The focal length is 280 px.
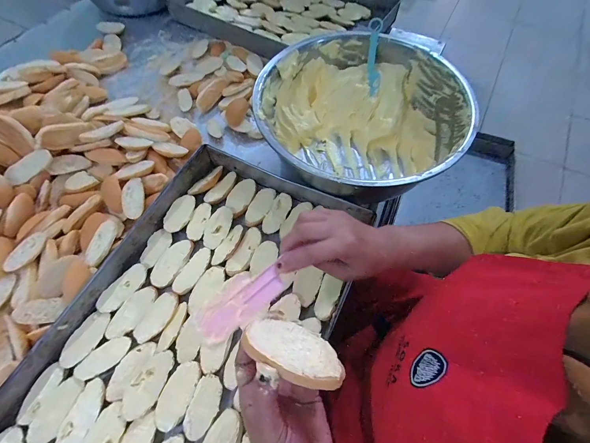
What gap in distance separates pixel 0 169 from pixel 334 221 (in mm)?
655

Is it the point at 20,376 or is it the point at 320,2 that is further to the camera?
the point at 320,2

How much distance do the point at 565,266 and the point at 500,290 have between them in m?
0.048

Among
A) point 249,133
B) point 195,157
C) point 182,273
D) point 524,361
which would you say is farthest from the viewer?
point 249,133

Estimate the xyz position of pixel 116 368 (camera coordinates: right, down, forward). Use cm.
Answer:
(-26.5, 21.9, 42.1)

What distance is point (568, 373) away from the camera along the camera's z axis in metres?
0.167

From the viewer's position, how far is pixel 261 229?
0.530 meters

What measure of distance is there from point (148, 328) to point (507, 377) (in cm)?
46.0

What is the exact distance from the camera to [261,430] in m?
0.229

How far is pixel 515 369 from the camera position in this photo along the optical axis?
0.192m

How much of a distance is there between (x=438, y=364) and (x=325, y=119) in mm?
531

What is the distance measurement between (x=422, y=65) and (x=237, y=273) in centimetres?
55.9

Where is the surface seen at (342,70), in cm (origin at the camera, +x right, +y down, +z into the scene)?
(10.7, -33.8, 63.6)

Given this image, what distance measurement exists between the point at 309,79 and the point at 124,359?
0.635m

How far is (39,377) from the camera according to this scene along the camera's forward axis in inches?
16.15

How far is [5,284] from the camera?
0.467m

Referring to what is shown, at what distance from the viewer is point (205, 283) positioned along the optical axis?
480 mm

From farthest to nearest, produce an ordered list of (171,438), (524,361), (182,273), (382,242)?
(182,273) → (171,438) → (382,242) → (524,361)

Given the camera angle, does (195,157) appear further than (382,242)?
Yes

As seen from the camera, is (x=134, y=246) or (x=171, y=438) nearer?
(x=171, y=438)

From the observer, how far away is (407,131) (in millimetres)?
639

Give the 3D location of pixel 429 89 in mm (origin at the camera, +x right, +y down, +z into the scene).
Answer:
(281, -275, 592)

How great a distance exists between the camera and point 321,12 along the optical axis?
0.848 m
